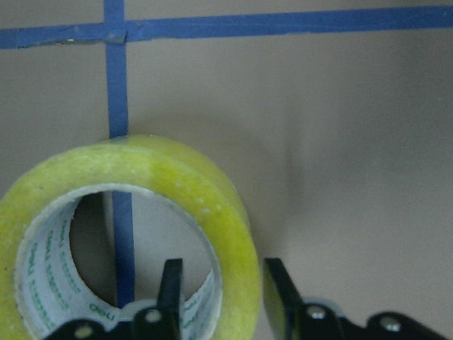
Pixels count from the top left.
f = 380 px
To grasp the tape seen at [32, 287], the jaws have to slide left.
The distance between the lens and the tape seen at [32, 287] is 6 in.
